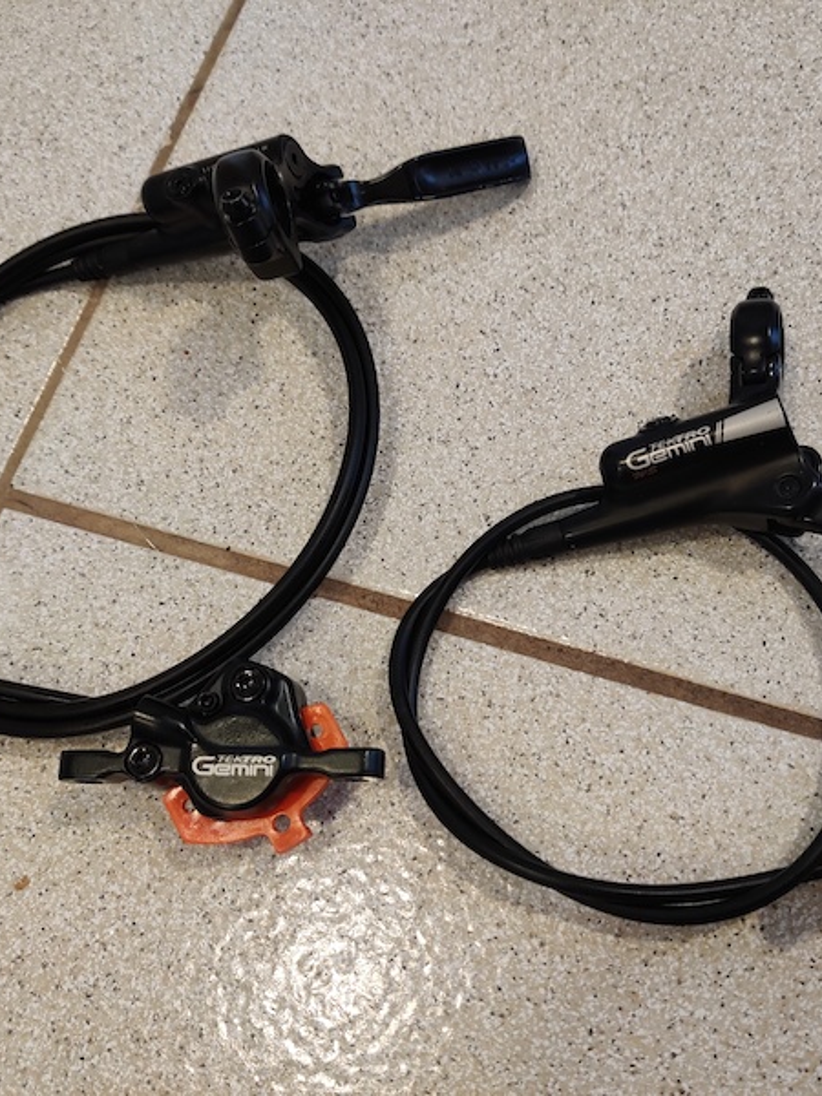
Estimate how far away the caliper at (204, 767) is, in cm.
32.2
